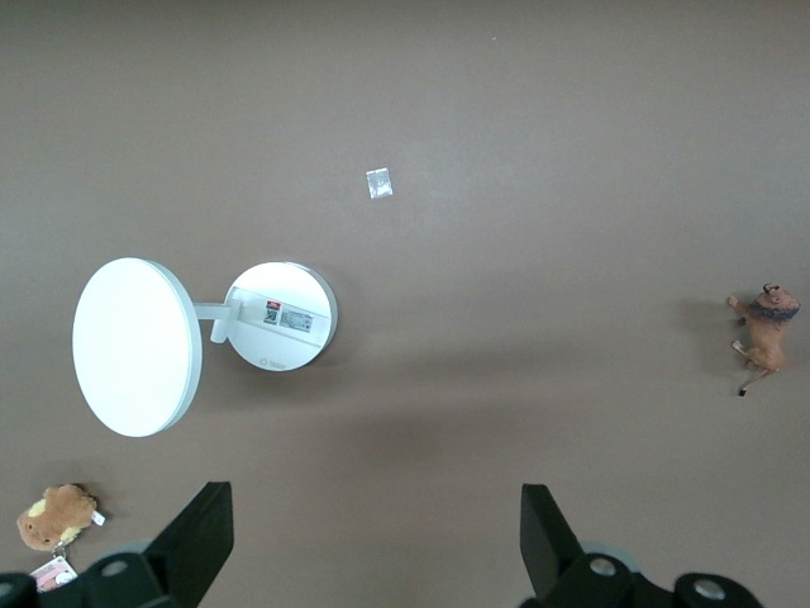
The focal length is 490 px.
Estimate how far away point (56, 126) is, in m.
0.55
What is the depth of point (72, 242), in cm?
56.0
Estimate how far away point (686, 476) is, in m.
0.56
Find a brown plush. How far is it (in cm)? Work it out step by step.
Position in the image: (55, 518)
Opposite edges: (40, 501), (75, 536)
Size in the image = √((75 − 40)² + (536 − 501)²) = 49 px
Real size ≈ 5.8 cm
Depth = focal length × real size ÷ size in the image = 490 × 5.8 ÷ 49 = 58.0 cm
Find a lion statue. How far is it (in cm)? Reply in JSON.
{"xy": [766, 337], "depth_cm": 49.6}
